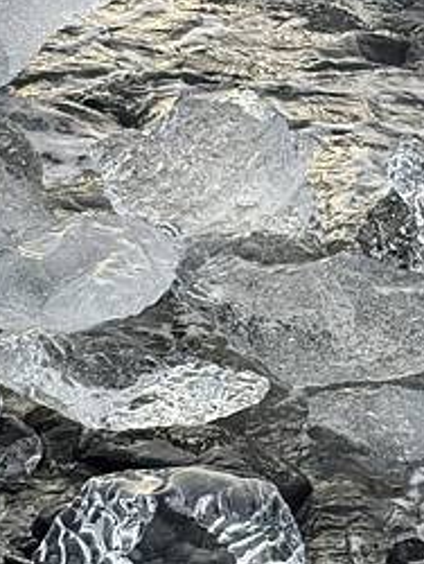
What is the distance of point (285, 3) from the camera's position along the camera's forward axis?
668cm

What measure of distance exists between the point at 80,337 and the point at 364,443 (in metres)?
0.75

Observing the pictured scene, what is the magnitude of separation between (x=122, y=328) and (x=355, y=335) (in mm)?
575

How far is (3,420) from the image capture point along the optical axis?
391 cm

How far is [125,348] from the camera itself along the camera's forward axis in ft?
13.8

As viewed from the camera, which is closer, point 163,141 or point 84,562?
point 84,562

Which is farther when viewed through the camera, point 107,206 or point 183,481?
point 107,206

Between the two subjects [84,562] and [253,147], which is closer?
[84,562]

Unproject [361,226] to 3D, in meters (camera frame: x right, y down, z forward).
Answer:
(0.40, -0.15, 4.76)

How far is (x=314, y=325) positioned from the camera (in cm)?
417

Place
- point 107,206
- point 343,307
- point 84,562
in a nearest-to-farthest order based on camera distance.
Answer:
point 84,562 → point 343,307 → point 107,206

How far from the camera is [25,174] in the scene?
509cm

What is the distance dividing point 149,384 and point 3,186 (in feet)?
3.78

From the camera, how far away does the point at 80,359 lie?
13.4 feet

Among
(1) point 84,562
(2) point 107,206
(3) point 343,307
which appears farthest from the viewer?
(2) point 107,206

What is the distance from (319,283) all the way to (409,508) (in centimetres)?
80

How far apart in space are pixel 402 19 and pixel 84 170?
1.96 meters

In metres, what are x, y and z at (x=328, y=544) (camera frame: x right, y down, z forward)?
(0.23, 0.53, 3.54)

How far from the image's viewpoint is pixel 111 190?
4.87 meters

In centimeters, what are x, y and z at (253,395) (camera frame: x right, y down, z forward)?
(9, 26, 398)

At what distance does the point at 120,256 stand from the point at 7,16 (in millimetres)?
1604

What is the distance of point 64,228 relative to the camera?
14.6 feet

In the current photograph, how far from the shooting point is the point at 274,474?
12.2 feet
